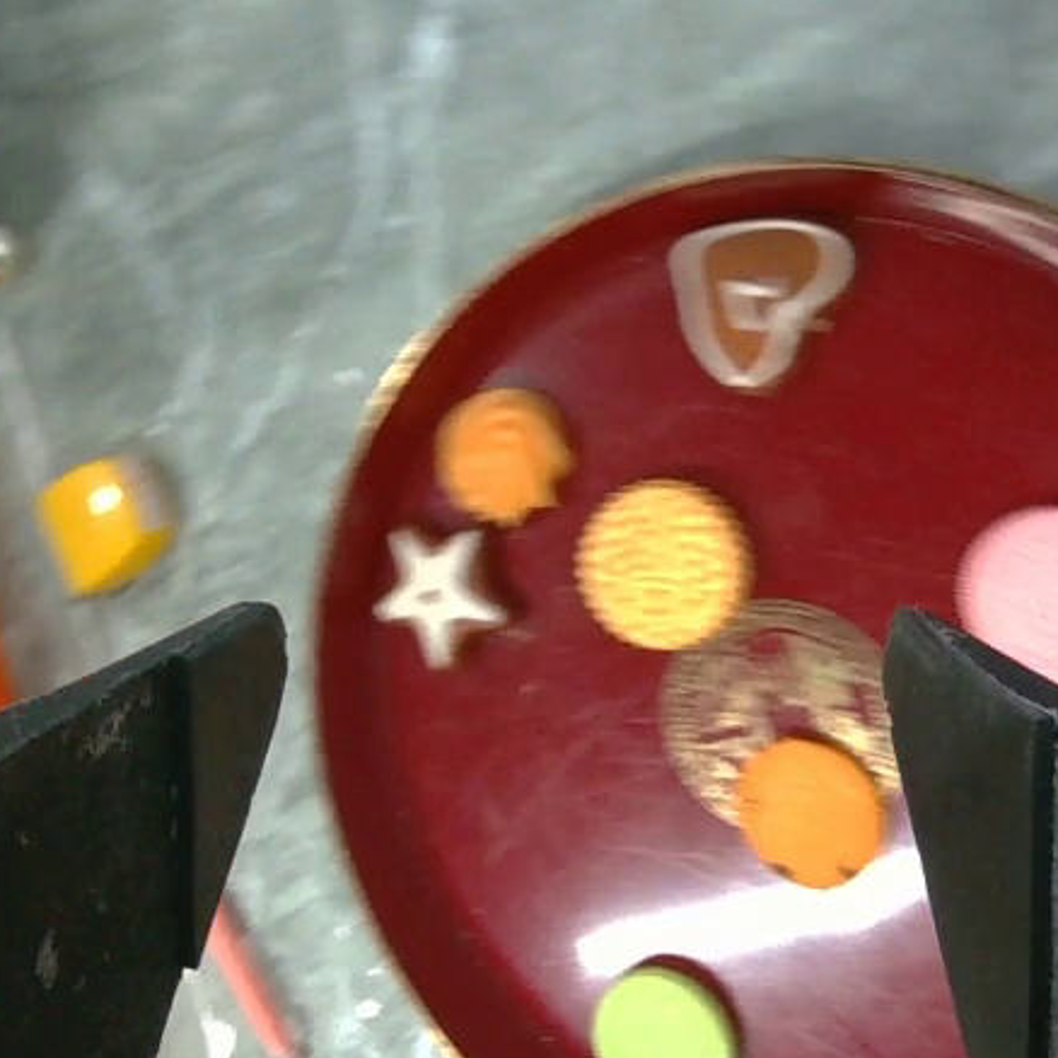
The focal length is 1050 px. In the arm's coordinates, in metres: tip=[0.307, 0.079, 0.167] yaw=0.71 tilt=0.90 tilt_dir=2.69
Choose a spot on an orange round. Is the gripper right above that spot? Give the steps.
Orange round: pixel (812, 817)
Spot straight below the gripper: (853, 532)
Error right in the picture ≈ -0.009 m
Error up in the picture ≈ -0.079 m
Picture right, in the arm's axes = (cos(yaw), sin(yaw)) = (cos(0.71), sin(0.71)) = (0.758, 0.652)
Picture up, in the arm's axes = (-sin(yaw), cos(yaw)) = (-0.652, 0.758)
Move = error right × picture right + error up × picture up = -0.009 × (0.758, 0.652) + (-0.079) × (-0.652, 0.758) = (0.045, -0.066) m
Target = tip + move = (0.307, 0.079) + (0.045, -0.066) = (0.352, 0.013) m
Distance to move = √(0.045² + (-0.066)²) = 0.080 m
Lined up (within 0.02 m)? 0.080 ≥ 0.02, so no
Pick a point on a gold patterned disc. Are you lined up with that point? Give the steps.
Gold patterned disc: pixel (779, 682)
Spot straight below the gripper: (853, 532)
Error right in the picture ≈ -0.020 m
Error up in the picture ≈ -0.043 m
Picture right, in the arm's axes = (cos(yaw), sin(yaw)) = (cos(0.71), sin(0.71)) = (0.758, 0.652)
Picture up, in the arm's axes = (-sin(yaw), cos(yaw)) = (-0.652, 0.758)
Move = error right × picture right + error up × picture up = -0.020 × (0.758, 0.652) + (-0.043) × (-0.652, 0.758) = (0.013, -0.046) m
Target = tip + move = (0.307, 0.079) + (0.013, -0.046) = (0.320, 0.033) m
Distance to move = √(0.013² + (-0.046)²) = 0.048 m
Lined up (within 0.02 m)? 0.048 ≥ 0.02, so no
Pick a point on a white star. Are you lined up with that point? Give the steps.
White star: pixel (436, 600)
Spot straight below the gripper: (853, 532)
Error right in the picture ≈ -0.128 m
Error up in the picture ≈ -0.026 m
Picture right, in the arm's axes = (cos(yaw), sin(yaw)) = (cos(0.71), sin(0.71)) = (0.758, 0.652)
Picture up, in the arm's axes = (-sin(yaw), cos(yaw)) = (-0.652, 0.758)
Move = error right × picture right + error up × picture up = -0.128 × (0.758, 0.652) + (-0.026) × (-0.652, 0.758) = (-0.080, -0.103) m
Target = tip + move = (0.307, 0.079) + (-0.080, -0.103) = (0.227, -0.024) m
Distance to move = √((-0.080)² + (-0.103)²) = 0.130 m
Lined up (within 0.02 m)? 0.130 ≥ 0.02, so no
